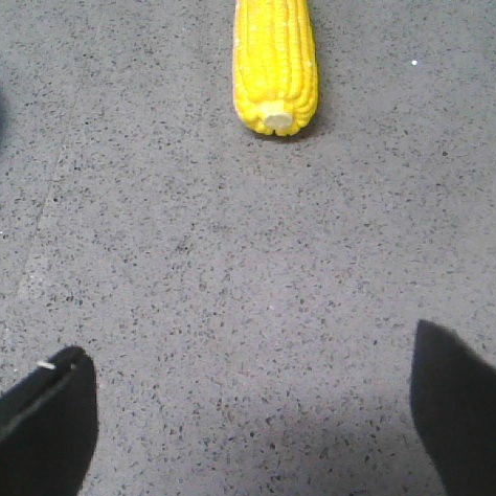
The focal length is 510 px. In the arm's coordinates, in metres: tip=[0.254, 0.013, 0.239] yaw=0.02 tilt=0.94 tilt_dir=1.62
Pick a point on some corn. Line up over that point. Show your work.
Corn: at (274, 46)
Spot straight below the gripper: (273, 477)
Error right in the picture ≈ 0.009 m
Error up in the picture ≈ 0.223 m
Picture right, in the arm's axes = (cos(yaw), sin(yaw)) = (cos(0.02), sin(0.02)) = (1.000, 0.020)
Picture up, in the arm's axes = (-sin(yaw), cos(yaw)) = (-0.020, 1.000)
Move = error right × picture right + error up × picture up = 0.009 × (1.000, 0.020) + 0.223 × (-0.020, 1.000) = (0.005, 0.223) m
Goal = tip + move = (0.254, 0.013) + (0.005, 0.223) = (0.259, 0.236) m
Distance to move = √(0.005² + 0.223²) = 0.223 m
Lined up to begin with (within 0.02 m)? 0.223 ≥ 0.02, so no
